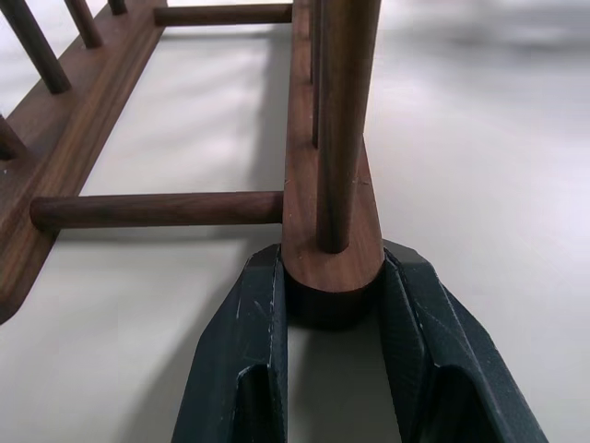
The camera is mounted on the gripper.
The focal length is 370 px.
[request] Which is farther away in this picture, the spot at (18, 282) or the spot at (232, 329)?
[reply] Between the spot at (18, 282) and the spot at (232, 329), the one lying at greater depth is the spot at (18, 282).
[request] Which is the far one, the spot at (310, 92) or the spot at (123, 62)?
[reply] Out of the spot at (310, 92) and the spot at (123, 62), the one further from the camera is the spot at (123, 62).
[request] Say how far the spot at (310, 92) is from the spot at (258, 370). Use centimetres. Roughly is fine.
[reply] Between the spot at (310, 92) and the spot at (258, 370), the distance is 10 cm.
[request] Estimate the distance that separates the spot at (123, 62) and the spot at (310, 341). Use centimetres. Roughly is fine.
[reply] The spot at (310, 341) lies at a distance from the spot at (123, 62) of about 15 cm.
